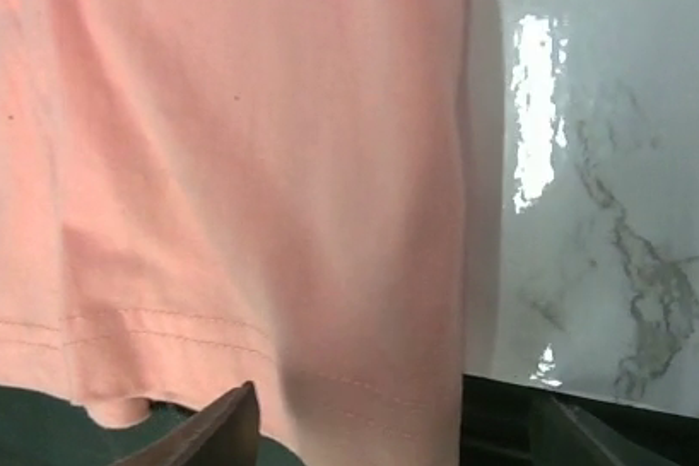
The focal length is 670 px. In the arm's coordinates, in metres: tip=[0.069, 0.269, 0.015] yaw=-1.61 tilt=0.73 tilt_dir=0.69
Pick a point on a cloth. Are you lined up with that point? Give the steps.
Cloth: pixel (159, 122)
Spot straight below the gripper: (393, 403)
Error right in the picture ≈ -0.070 m
Error up in the picture ≈ 0.058 m
Picture right, in the arm's axes = (cos(yaw), sin(yaw)) = (cos(-1.61), sin(-1.61)) = (-0.039, -0.999)
Picture up, in the arm's axes = (-sin(yaw), cos(yaw)) = (0.999, -0.039)
Move = error right * picture right + error up * picture up = -0.070 * (-0.039, -0.999) + 0.058 * (0.999, -0.039) = (0.061, 0.068) m
New position = tip + move = (0.069, 0.269) + (0.061, 0.068) = (0.130, 0.337) m
Length of the move = sqrt(0.061^2 + 0.068^2) = 0.091 m
Lined up (within 0.02 m)? 0.091 >= 0.02, so no
